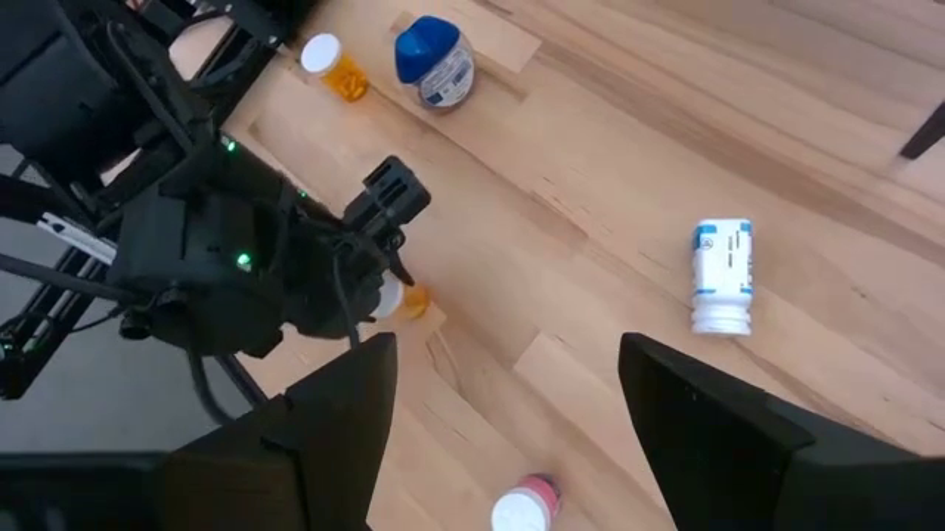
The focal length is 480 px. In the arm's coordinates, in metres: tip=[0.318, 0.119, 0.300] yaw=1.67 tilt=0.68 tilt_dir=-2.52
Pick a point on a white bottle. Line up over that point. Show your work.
White bottle: pixel (724, 294)
Where the gripper would land: (624, 369)
Offset right in the image ≈ 0.075 m
Offset up in the image ≈ 0.052 m
Image right, in the arm's axes = (cos(yaw), sin(yaw)) = (cos(1.67), sin(1.67)) = (-0.099, 0.995)
Image up, in the arm's axes = (-sin(yaw), cos(yaw)) = (-0.995, -0.099)
Move = offset right × image right + offset up × image up = 0.075 × (-0.099, 0.995) + 0.052 × (-0.995, -0.099) = (-0.059, 0.069) m
Target = tip + move = (0.318, 0.119) + (-0.059, 0.069) = (0.259, 0.188) m
Distance to move = √((-0.059)² + 0.069²) = 0.091 m
Lined up before the move (within 0.02 m)? 0.091 ≥ 0.02, so no
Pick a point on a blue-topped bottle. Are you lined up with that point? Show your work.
Blue-topped bottle: pixel (431, 46)
Where the gripper would land: (624, 369)
Offset right in the image ≈ -0.137 m
Offset up in the image ≈ 0.278 m
Image right, in the arm's axes = (cos(yaw), sin(yaw)) = (cos(1.67), sin(1.67)) = (-0.099, 0.995)
Image up, in the arm's axes = (-sin(yaw), cos(yaw)) = (-0.995, -0.099)
Move = offset right × image right + offset up × image up = -0.137 × (-0.099, 0.995) + 0.278 × (-0.995, -0.099) = (-0.263, -0.164) m
Target = tip + move = (0.318, 0.119) + (-0.263, -0.164) = (0.055, -0.045) m
Distance to move = √((-0.263)² + (-0.164)²) = 0.310 m
Lined up (within 0.02 m)? 0.310 ≥ 0.02, so no
